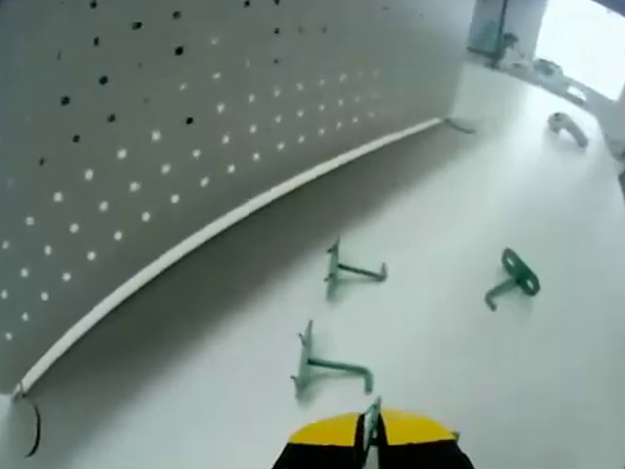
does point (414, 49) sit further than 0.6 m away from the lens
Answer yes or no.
No.
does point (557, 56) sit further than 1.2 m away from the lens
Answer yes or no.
Yes.
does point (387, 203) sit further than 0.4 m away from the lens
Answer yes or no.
No.
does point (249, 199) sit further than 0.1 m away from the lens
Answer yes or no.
Yes.
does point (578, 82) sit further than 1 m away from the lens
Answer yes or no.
Yes.
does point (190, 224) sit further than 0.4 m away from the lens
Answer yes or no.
No.
